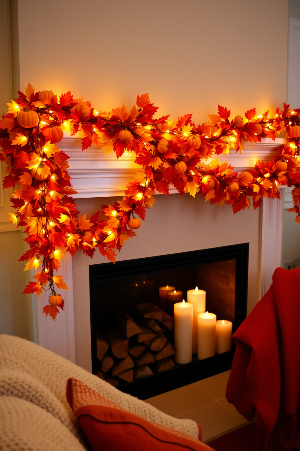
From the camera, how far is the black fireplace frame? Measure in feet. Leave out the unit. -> 7.5
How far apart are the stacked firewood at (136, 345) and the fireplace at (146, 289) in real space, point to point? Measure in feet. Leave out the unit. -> 0.8
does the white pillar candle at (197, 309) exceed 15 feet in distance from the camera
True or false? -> false
